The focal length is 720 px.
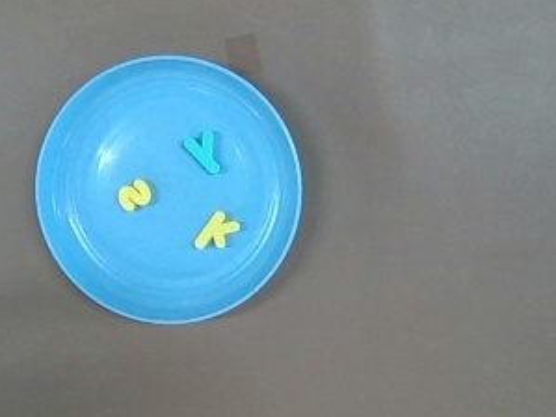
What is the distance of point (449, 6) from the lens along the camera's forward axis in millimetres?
544

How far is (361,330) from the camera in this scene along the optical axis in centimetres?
56.1

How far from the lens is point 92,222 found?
54.6cm

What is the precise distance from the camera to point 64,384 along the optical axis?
56.3 centimetres

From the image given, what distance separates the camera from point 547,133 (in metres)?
0.55

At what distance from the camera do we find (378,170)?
55.3 cm

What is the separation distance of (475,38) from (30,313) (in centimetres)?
40.2

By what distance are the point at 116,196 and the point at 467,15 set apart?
0.30 m

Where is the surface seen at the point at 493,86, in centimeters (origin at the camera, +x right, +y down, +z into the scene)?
(16.1, -9.1, 54.8)

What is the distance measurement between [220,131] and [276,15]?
0.10 meters

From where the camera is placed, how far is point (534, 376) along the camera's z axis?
0.56 m

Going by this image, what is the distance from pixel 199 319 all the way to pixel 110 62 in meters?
0.21

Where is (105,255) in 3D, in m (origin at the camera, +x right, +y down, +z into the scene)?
(-0.133, 0.036, 0.547)

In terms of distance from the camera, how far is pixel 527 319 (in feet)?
1.84

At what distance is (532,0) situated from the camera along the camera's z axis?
1.784 feet

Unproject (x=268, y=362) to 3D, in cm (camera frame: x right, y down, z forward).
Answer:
(-0.8, 11.9, 56.3)

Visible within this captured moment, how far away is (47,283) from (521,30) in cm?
41.0

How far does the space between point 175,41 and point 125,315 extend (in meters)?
0.21
